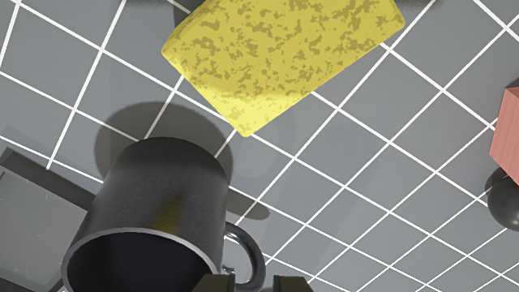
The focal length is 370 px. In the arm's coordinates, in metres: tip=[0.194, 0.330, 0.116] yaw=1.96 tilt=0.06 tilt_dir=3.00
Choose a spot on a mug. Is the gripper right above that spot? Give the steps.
Mug: pixel (161, 204)
Spot straight below the gripper: (252, 102)
Error right in the picture ≈ -0.047 m
Error up in the picture ≈ -0.028 m
Picture right, in the arm's axes = (cos(yaw), sin(yaw)) = (cos(1.96), sin(1.96)) = (-0.379, 0.925)
Picture up, in the arm's axes = (-sin(yaw), cos(yaw)) = (-0.925, -0.379)
Move = error right · picture right + error up · picture up = -0.047 · (-0.379, 0.925) + (-0.028) · (-0.925, -0.379) = (0.044, -0.033) m
Target = tip + move = (0.194, 0.330) + (0.044, -0.033) = (0.238, 0.297) m
Distance to move = √(0.044² + (-0.033)²) = 0.055 m
Lined up (within 0.02 m)? 0.055 ≥ 0.02, so no
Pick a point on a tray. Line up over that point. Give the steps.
Tray: pixel (36, 225)
Spot straight below the gripper: (252, 102)
Error right in the picture ≈ -0.165 m
Error up in the picture ≈ -0.106 m
Picture right, in the arm's axes = (cos(yaw), sin(yaw)) = (cos(1.96), sin(1.96)) = (-0.379, 0.925)
Picture up, in the arm's axes = (-sin(yaw), cos(yaw)) = (-0.925, -0.379)
Move = error right · picture right + error up · picture up = -0.165 · (-0.379, 0.925) + (-0.106) · (-0.925, -0.379) = (0.161, -0.112) m
Target = tip + move = (0.194, 0.330) + (0.161, -0.112) = (0.355, 0.218) m
Distance to move = √(0.161² + (-0.112)²) = 0.196 m
Lined up to begin with (within 0.02 m)? 0.196 ≥ 0.02, so no
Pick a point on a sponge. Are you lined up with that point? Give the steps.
Sponge: pixel (273, 50)
Spot straight below the gripper: (252, 102)
Error right in the picture ≈ 0.010 m
Error up in the picture ≈ 0.047 m
Picture right, in the arm's axes = (cos(yaw), sin(yaw)) = (cos(1.96), sin(1.96)) = (-0.379, 0.925)
Picture up, in the arm's axes = (-sin(yaw), cos(yaw)) = (-0.925, -0.379)
Move = error right · picture right + error up · picture up = 0.010 · (-0.379, 0.925) + 0.047 · (-0.925, -0.379) = (-0.047, -0.009) m
Target = tip + move = (0.194, 0.330) + (-0.047, -0.009) = (0.147, 0.321) m
Distance to move = √((-0.047)² + (-0.009)²) = 0.048 m
Lined up (within 0.02 m)? 0.048 ≥ 0.02, so no
